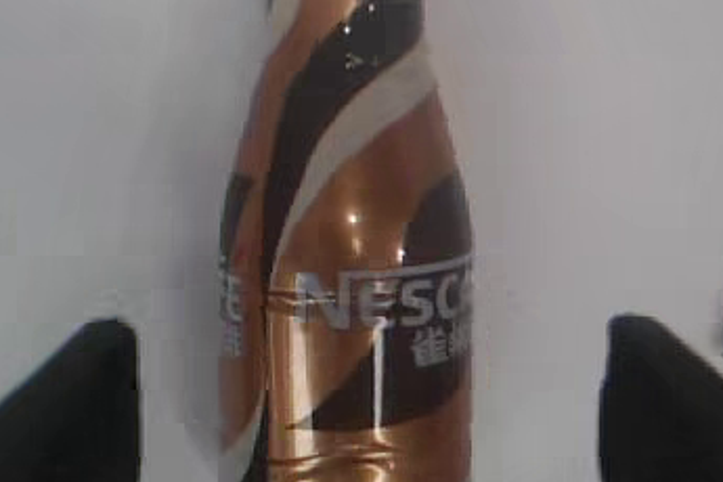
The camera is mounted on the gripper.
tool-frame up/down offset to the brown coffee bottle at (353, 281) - down by 3 cm
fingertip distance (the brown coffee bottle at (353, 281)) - 9 cm
